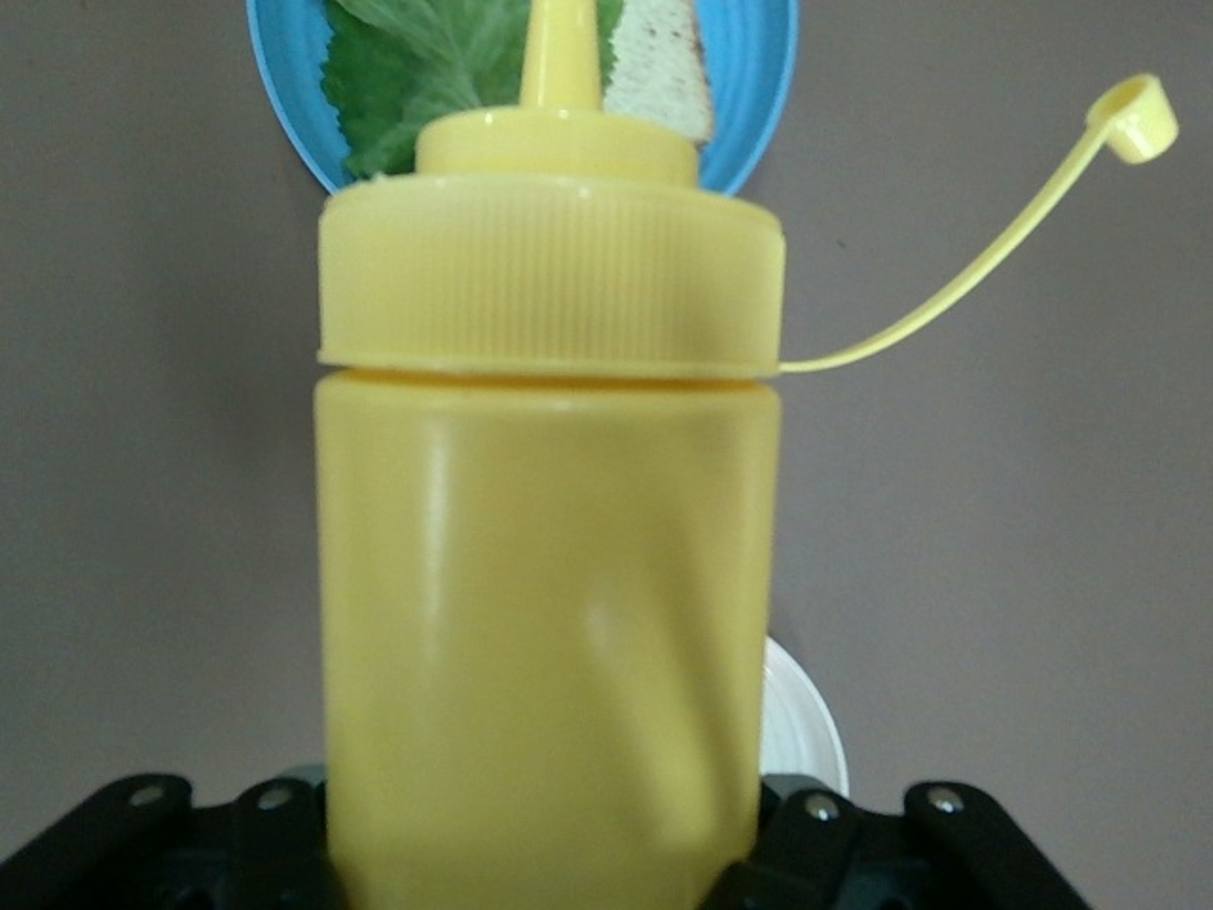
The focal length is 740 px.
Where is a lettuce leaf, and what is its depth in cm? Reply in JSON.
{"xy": [410, 61], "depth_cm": 25.8}
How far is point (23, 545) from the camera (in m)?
0.289
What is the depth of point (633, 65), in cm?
27.8
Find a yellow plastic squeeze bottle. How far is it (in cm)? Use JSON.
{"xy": [550, 418], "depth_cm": 7.2}
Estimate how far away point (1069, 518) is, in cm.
34.1
